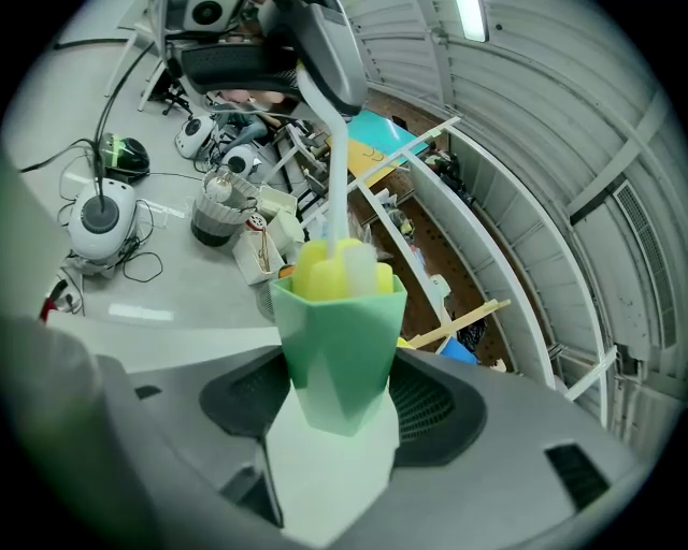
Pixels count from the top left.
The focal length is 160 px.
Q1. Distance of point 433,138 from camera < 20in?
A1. No

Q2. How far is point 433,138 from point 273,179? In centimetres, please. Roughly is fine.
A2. 219cm

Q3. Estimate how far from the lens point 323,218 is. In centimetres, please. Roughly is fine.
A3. 133cm

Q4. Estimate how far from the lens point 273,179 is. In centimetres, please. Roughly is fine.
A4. 220cm

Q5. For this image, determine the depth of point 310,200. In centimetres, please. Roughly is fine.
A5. 202cm

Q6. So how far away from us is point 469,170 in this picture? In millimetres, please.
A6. 1049mm

